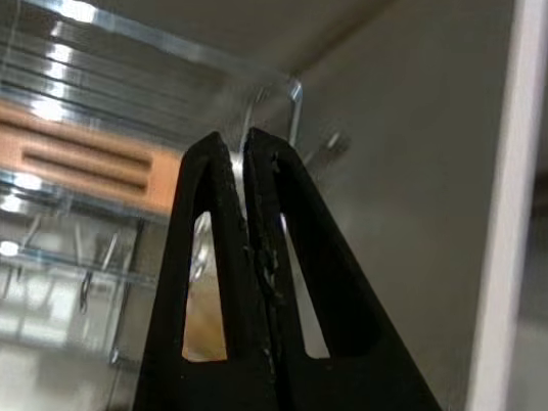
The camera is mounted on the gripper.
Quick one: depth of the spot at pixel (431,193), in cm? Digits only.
38.1
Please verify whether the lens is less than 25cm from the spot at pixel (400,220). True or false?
False
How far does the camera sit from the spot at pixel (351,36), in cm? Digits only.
58.6
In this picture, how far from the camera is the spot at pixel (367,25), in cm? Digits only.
56.6
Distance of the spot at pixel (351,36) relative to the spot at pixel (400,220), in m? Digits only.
0.243
